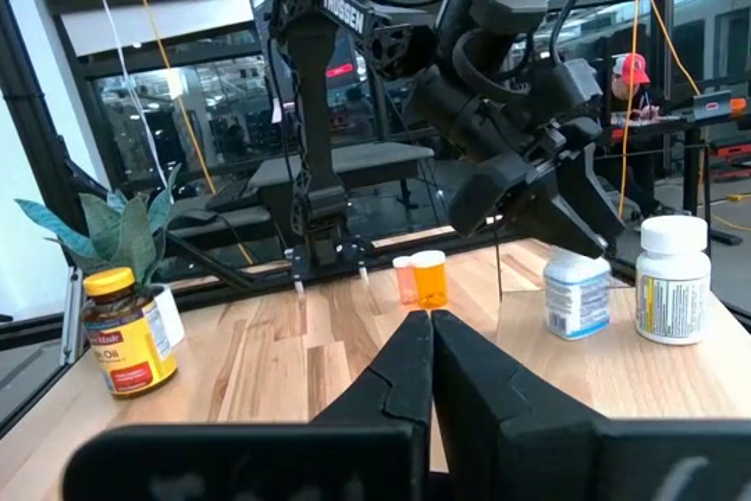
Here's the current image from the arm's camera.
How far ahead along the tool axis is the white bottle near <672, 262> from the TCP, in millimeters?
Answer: 218 millimeters.
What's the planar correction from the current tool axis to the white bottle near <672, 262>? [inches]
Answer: Right by 7.9 inches, then down by 2.8 inches.
